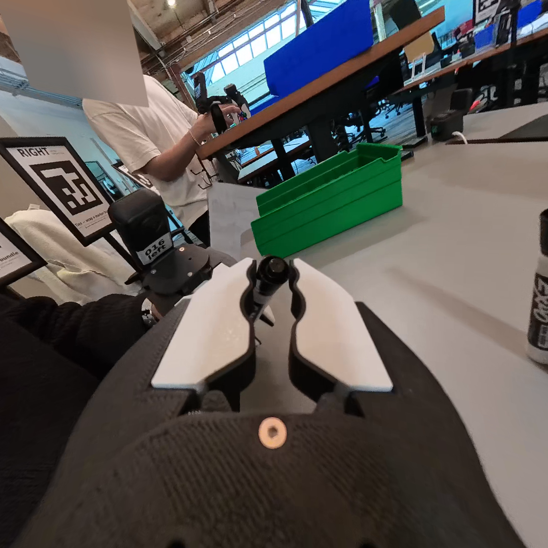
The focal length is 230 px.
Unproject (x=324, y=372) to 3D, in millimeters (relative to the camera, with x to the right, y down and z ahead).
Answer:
(15, 29, 68)

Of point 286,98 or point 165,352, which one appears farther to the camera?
point 286,98

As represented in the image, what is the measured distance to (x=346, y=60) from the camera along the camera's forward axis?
2.005 ft

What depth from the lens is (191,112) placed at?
1109 mm

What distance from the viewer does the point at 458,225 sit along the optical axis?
320 millimetres

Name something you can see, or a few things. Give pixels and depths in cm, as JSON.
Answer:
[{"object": "green bin", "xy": [326, 204], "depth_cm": 41.7}]

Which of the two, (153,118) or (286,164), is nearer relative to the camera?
(153,118)

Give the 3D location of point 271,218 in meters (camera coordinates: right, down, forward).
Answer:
(-0.006, -0.102, 0.425)

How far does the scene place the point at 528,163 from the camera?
35.9 cm

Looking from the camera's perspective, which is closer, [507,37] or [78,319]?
[78,319]

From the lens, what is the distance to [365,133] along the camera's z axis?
3918 mm

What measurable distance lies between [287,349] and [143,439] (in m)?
0.244

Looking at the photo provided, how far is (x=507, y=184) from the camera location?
34.0 centimetres

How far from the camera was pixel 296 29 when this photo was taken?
0.904 metres

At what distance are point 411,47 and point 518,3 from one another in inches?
39.41

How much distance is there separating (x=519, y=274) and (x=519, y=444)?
160 mm

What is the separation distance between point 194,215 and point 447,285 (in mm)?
973

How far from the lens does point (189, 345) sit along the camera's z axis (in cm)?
7.5
